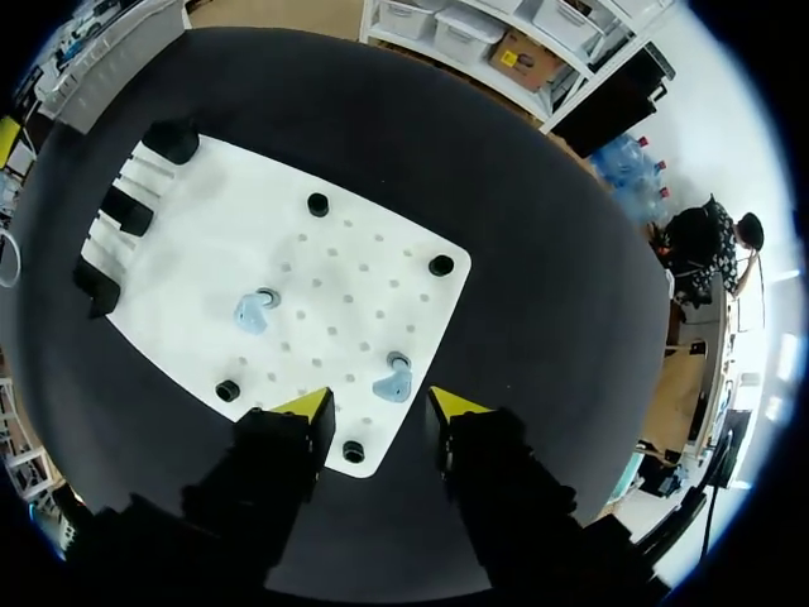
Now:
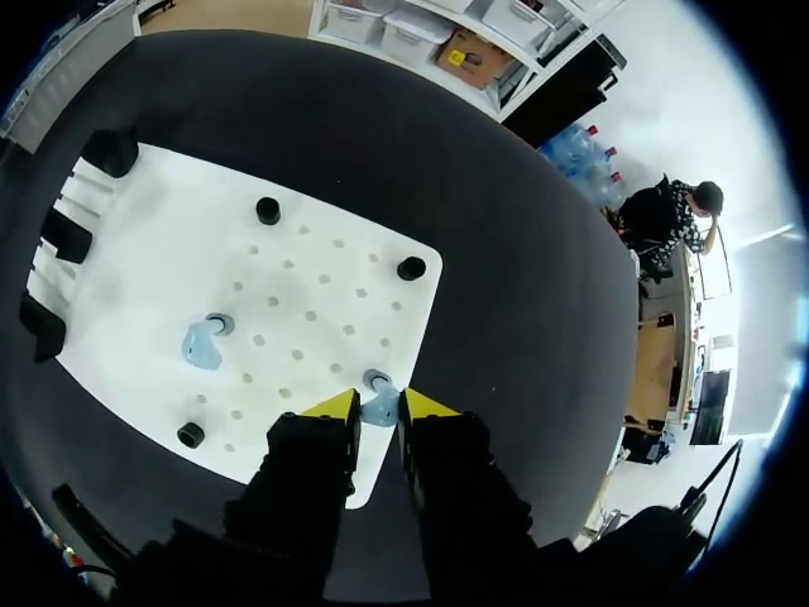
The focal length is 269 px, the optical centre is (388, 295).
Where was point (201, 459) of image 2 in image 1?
[233, 412]
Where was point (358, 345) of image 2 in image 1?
[386, 329]
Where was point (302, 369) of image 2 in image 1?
[334, 344]
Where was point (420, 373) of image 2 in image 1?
[440, 360]
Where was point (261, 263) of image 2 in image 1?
[308, 249]
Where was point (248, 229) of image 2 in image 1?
[299, 219]
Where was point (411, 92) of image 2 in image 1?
[455, 99]
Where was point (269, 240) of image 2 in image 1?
[317, 230]
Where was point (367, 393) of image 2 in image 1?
[385, 372]
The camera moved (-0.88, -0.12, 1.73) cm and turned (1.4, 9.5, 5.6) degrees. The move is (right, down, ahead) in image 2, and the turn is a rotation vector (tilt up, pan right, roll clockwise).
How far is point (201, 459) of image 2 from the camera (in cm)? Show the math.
Same point in image 1: (233, 412)
Lens distortion: too large to triangulate
Estimated depth ≈ 9.3 cm
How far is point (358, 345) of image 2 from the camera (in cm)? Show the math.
Same point in image 1: (386, 329)
Lens distortion: small
Without the rotation = (386, 329) rotated by (-1.4, -9.5, -5.6) degrees = (345, 338)
Parallax in x = 345 - 358 = -13 px
Pixels from centre = 345 - 388 = -43 px
Depth = (focal length · move right - pixels from centre · move ahead) / parallax = (269 · (-0.88) - (-43) · 1.73) / (-13) = (-236.72 - (-74.39)) / (-13) = -162.33 / (-13) = 12.5 cm
